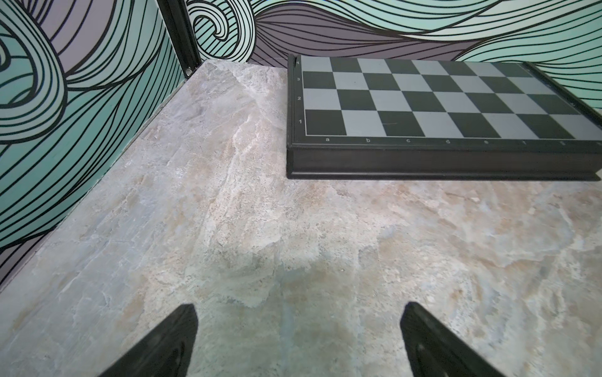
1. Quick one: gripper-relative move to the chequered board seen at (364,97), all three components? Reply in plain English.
From the current fingertip position, the chequered board seen at (364,97) is reached by moving 0.08 m right, 0.07 m up and 0.21 m forward.
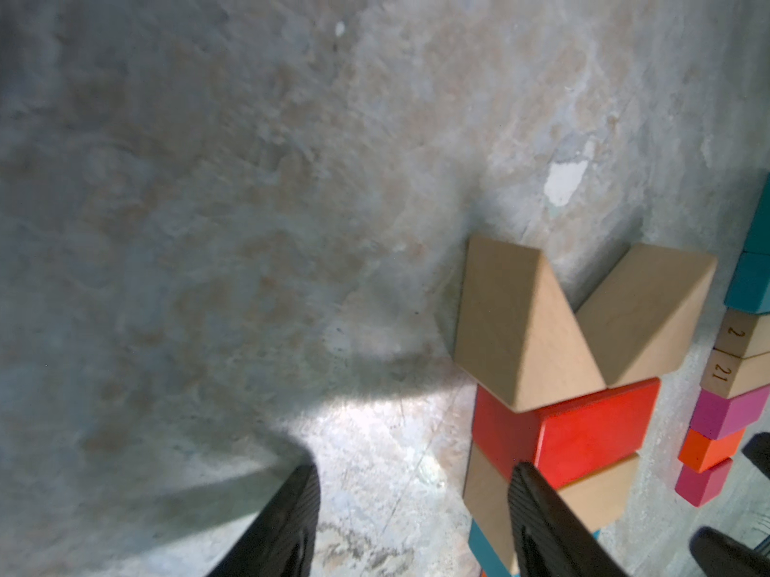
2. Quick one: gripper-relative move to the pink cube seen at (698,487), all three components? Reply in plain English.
From the current fingertip position, the pink cube seen at (698,487) is reached by moving 0.20 m right, 0.12 m down and 0.08 m forward.
